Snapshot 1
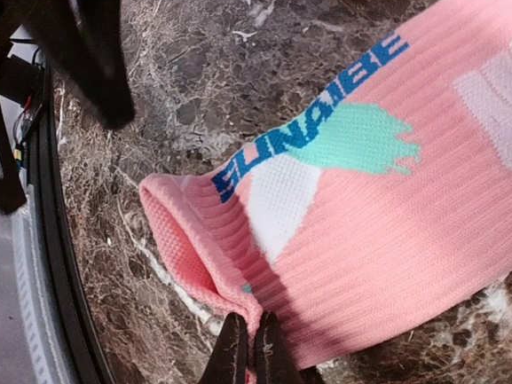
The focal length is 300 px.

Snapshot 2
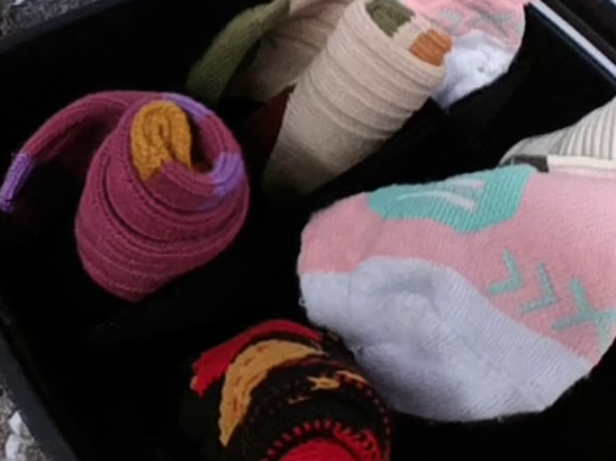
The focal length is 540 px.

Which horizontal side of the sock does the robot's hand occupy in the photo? Left.
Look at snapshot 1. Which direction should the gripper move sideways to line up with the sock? Right.
